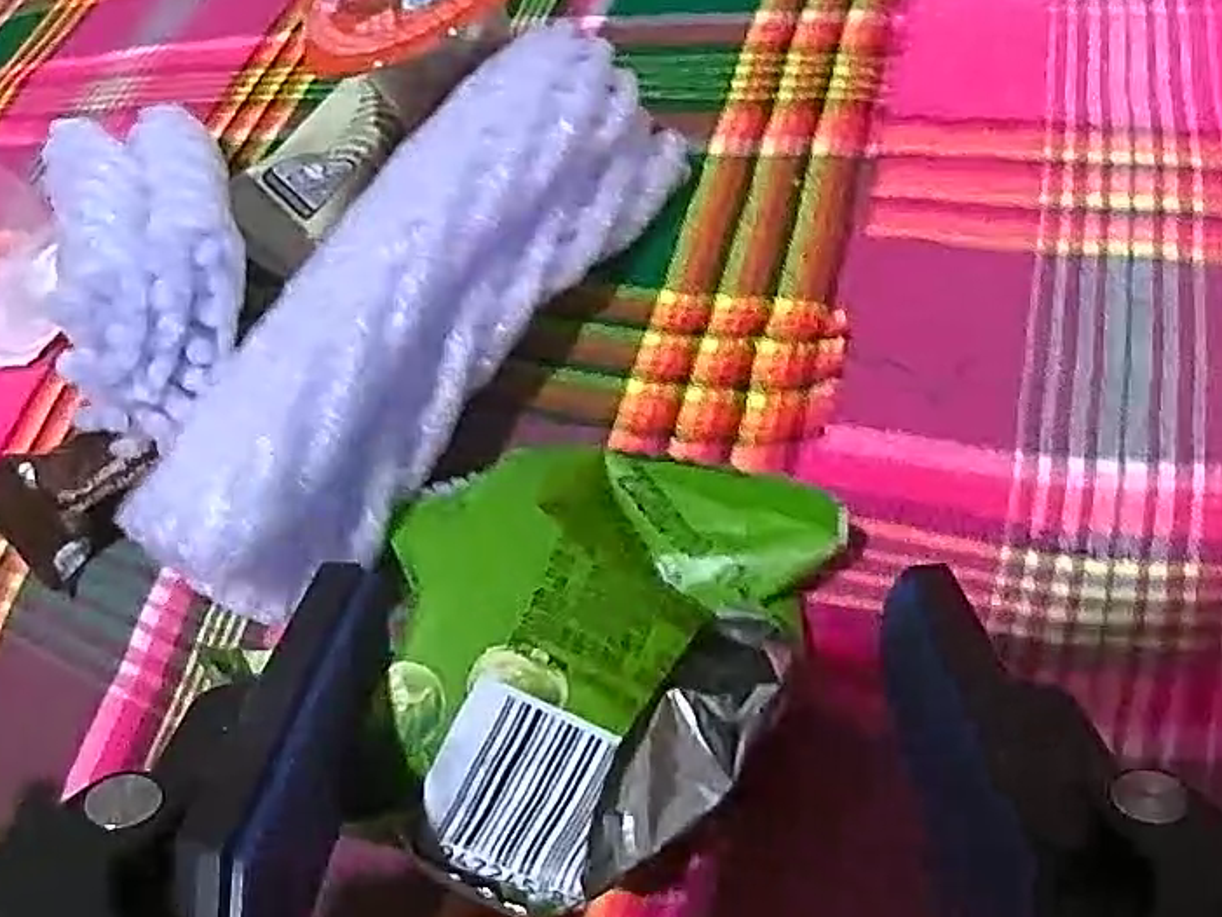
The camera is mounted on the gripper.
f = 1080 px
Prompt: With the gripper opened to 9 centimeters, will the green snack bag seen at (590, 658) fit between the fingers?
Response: Yep

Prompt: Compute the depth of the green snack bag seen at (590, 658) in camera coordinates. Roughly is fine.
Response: 10 centimeters

